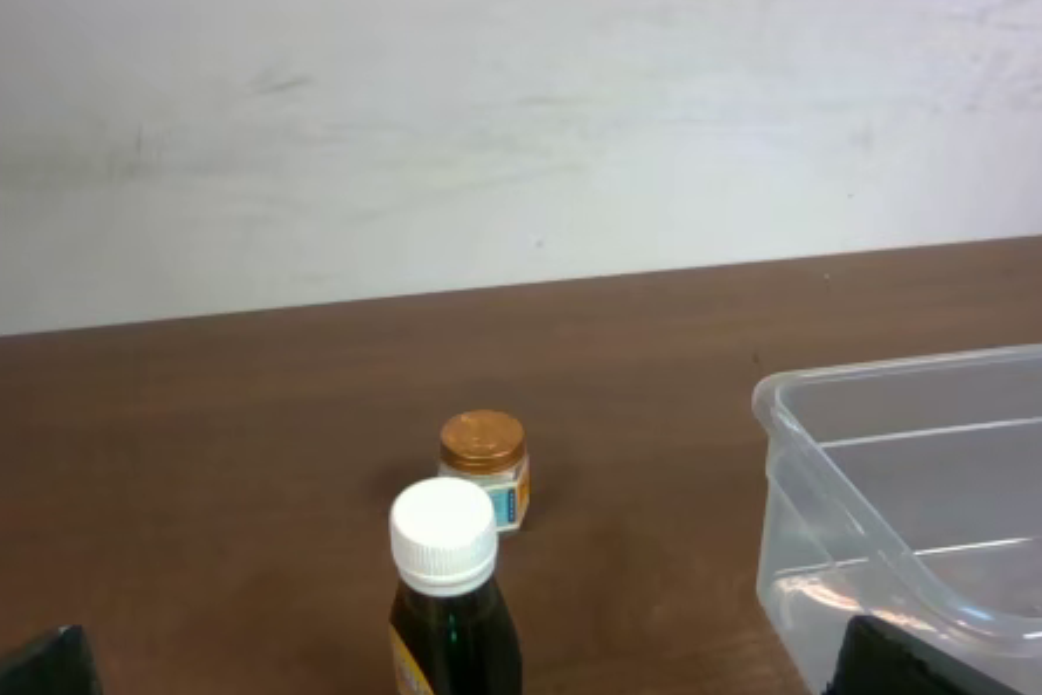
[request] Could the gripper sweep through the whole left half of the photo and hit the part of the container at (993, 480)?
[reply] No.
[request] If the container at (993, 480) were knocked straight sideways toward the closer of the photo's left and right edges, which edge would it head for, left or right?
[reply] Right.
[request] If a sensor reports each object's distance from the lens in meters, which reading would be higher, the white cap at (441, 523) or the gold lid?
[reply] The gold lid.
